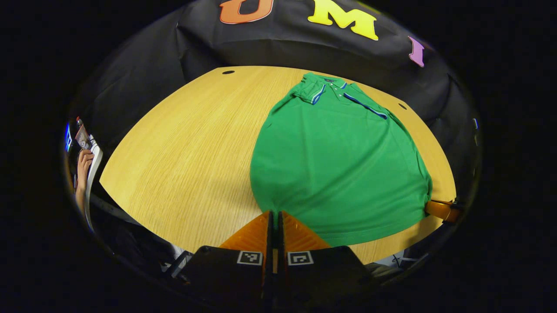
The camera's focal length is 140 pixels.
What is the direct line distance between the surface at (x=174, y=165) and the surface at (x=172, y=212)? A rough figure will do. Answer: 8 centimeters
Estimate the camera's range to the surface at (x=215, y=253). A rough figure will do. Answer: 6 centimeters
What's the straight distance from the surface at (x=208, y=112) over to the surface at (x=356, y=89)? A rough figure will do. Answer: 50 centimeters
Depth estimate for the surface at (x=208, y=112), please. A rough figure will do. Answer: 26 centimeters
distance camera the surface at (x=172, y=212)
A rough figure will do. Answer: 13 centimeters
